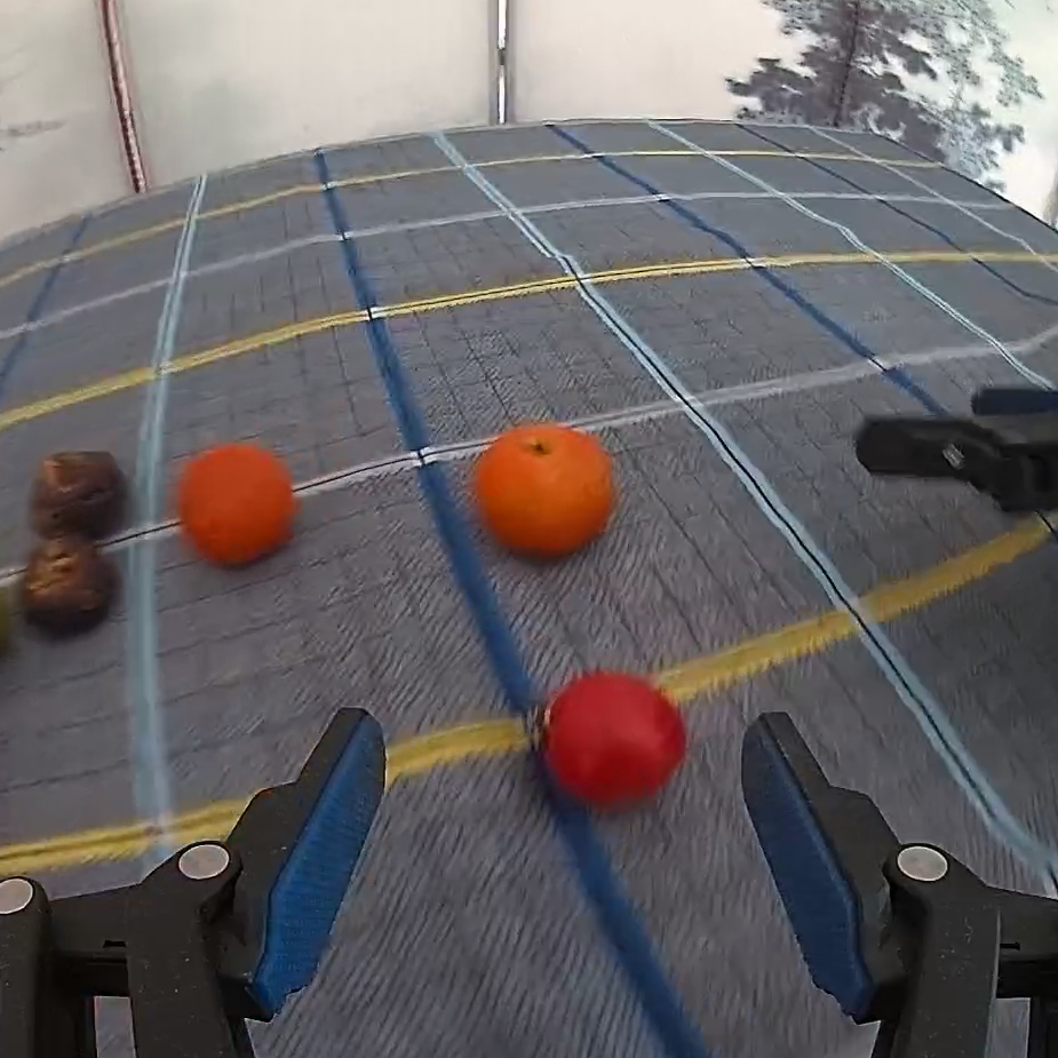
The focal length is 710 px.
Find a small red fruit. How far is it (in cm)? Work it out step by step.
Pixel: (611, 725)
Edge pixels: (543, 740), (685, 740)
Apparent size = 685 − 543 = 142 px
Physical size ≈ 3.1 cm
Depth = focal length × physical size / apparent size = 710 × 3.1 / 142 = 15.5 cm
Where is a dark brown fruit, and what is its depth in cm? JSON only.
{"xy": [77, 493], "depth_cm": 19.7}
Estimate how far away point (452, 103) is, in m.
0.80
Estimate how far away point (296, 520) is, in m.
0.22
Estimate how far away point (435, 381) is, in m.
0.27
